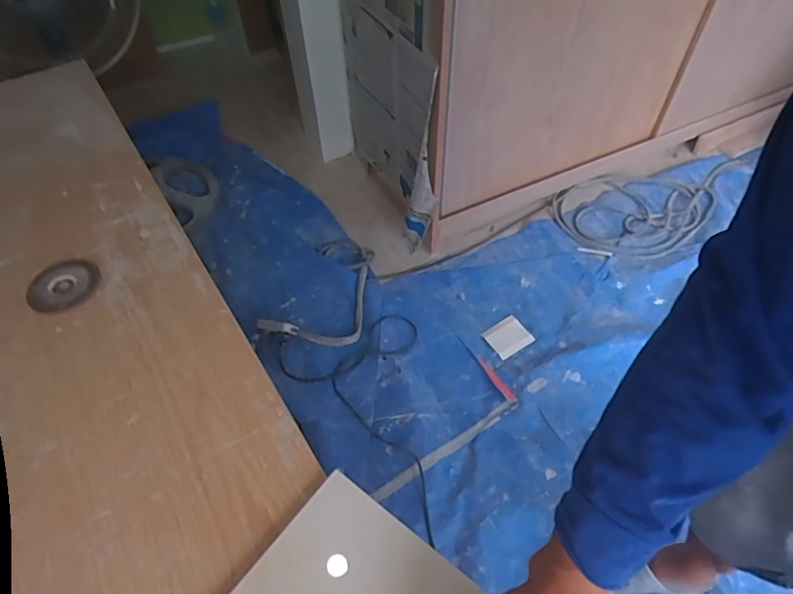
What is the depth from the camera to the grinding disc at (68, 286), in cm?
71.3
